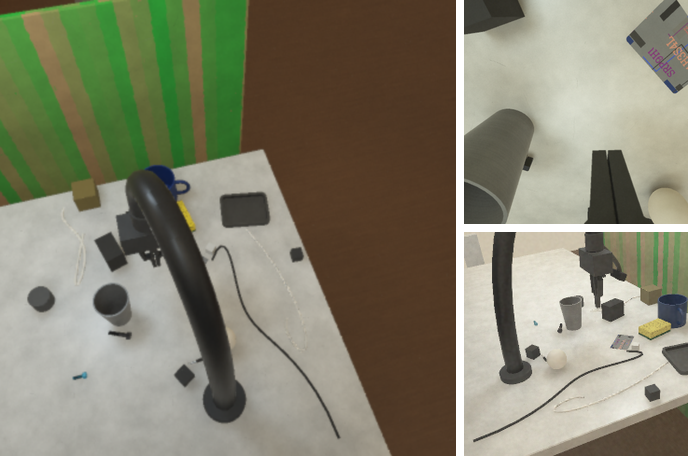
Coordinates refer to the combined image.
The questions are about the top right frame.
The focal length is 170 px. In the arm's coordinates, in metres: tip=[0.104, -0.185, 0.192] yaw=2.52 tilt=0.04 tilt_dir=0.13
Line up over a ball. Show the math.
Ball: at (669, 210)
Spot straight below the gripper: (599, 88)
Gap right in the picture ≈ 0.093 m
Gap up in the picture ≈ -0.156 m
Picture right, in the arm's axes = (cos(yaw), sin(yaw)) = (cos(2.52), sin(2.52)) = (-0.813, 0.582)
Picture up, in the arm's axes = (-sin(yaw), cos(yaw)) = (-0.582, -0.813)
Move = gap right × picture right + gap up × picture up = 0.093 × (-0.813, 0.582) + (-0.156) × (-0.582, -0.813) = (0.015, 0.181) m
New position = tip + move = (0.104, -0.185) + (0.015, 0.181) = (0.119, -0.004) m
Distance to move = √(0.015² + 0.181²) = 0.182 m
Lined up before moving (within 0.02 m)? 0.182 ≥ 0.02, so no
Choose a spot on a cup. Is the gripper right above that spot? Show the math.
Cup: at (480, 166)
Spot straight below the gripper: (599, 88)
Gap right in the picture ≈ -0.088 m
Gap up in the picture ≈ -0.023 m
Picture right, in the arm's axes = (cos(yaw), sin(yaw)) = (cos(2.52), sin(2.52)) = (-0.813, 0.582)
Picture up, in the arm's axes = (-sin(yaw), cos(yaw)) = (-0.582, -0.813)
Move = gap right × picture right + gap up × picture up = -0.088 × (-0.813, 0.582) + (-0.023) × (-0.582, -0.813) = (0.085, -0.033) m
New position = tip + move = (0.104, -0.185) + (0.085, -0.033) = (0.189, -0.218) m
Distance to move = √(0.085² + (-0.033)²) = 0.091 m
Lined up (within 0.02 m)? 0.091 ≥ 0.02, so no
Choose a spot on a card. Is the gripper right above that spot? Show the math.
Card: at (672, 45)
Spot straight below the gripper: (599, 88)
Gap right in the picture ≈ 0.071 m
Gap up in the picture ≈ 0.046 m
Picture right, in the arm's axes = (cos(yaw), sin(yaw)) = (cos(2.52), sin(2.52)) = (-0.813, 0.582)
Picture up, in the arm's axes = (-sin(yaw), cos(yaw)) = (-0.582, -0.813)
Move = gap right × picture right + gap up × picture up = 0.071 × (-0.813, 0.582) + 0.046 × (-0.582, -0.813) = (-0.084, 0.004) m
New position = tip + move = (0.104, -0.185) + (-0.084, 0.004) = (0.020, -0.181) m
Distance to move = √((-0.084)² + 0.004²) = 0.084 m
Lined up (within 0.02 m)? 0.084 ≥ 0.02, so no
